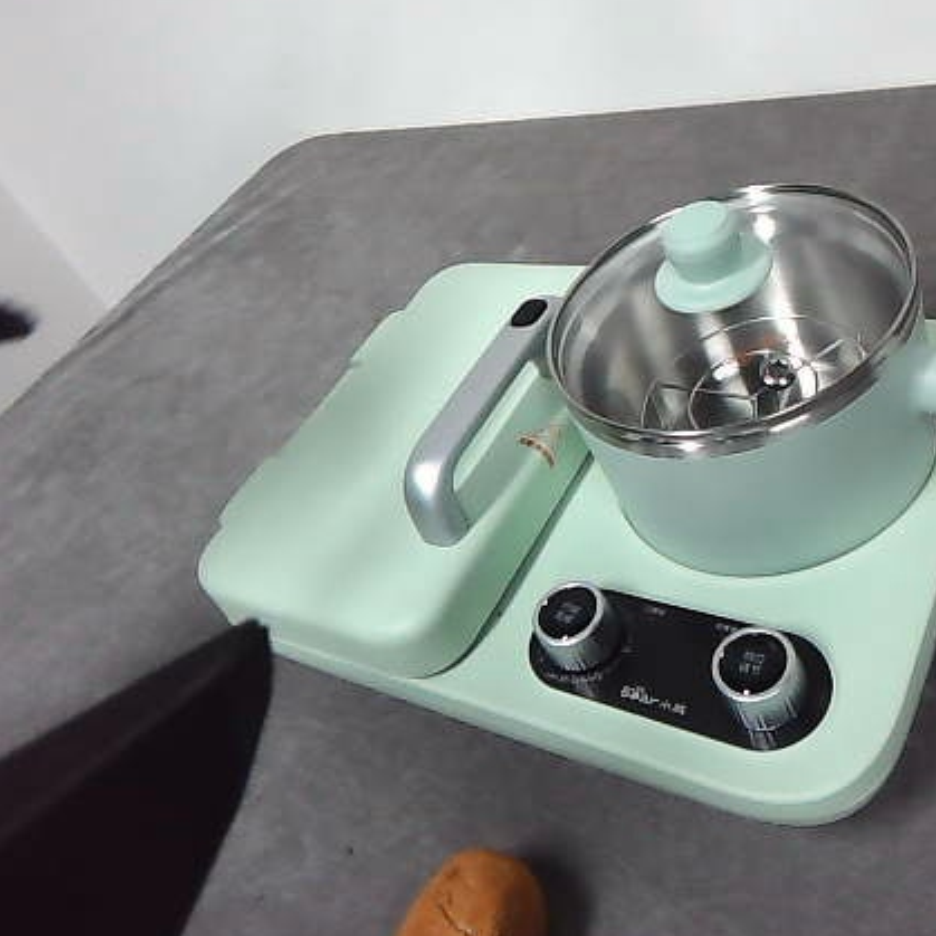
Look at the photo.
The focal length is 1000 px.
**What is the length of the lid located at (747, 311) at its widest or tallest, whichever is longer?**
15.3 centimeters

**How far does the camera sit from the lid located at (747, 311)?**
41.6 centimeters

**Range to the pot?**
42.2 centimeters

